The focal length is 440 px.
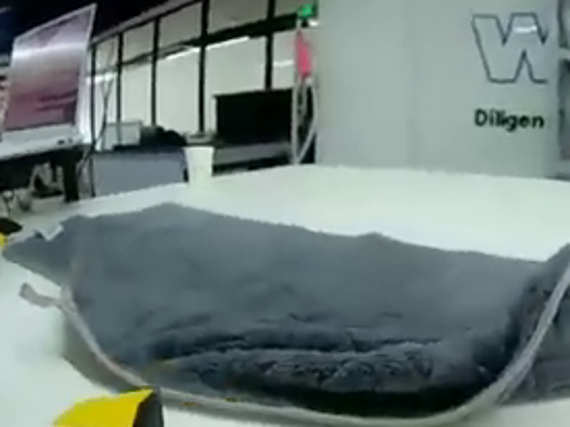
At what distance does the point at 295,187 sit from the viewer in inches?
36.89

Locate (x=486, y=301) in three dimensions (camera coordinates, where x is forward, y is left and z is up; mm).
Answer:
(295, -146, -67)

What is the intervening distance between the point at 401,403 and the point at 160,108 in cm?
572.3

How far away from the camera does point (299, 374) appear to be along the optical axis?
0.200 m

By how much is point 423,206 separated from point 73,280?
21.10 inches

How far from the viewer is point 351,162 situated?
3065mm

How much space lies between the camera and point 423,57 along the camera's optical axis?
270.0cm

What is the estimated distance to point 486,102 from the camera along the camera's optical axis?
8.265ft

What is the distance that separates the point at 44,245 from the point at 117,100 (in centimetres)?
629.9

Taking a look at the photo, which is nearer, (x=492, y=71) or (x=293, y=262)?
(x=293, y=262)

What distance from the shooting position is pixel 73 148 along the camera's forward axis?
752mm

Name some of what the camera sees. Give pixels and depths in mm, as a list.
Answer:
- lettered wall (425, 21): 2641 mm

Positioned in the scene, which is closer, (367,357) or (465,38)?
(367,357)

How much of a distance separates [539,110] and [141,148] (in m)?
2.623

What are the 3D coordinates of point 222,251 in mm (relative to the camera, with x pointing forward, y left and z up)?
(463, 67, -40)

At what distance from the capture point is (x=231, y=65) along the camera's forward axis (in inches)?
179.29

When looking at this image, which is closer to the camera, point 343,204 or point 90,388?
point 90,388

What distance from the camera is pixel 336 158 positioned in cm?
311.9
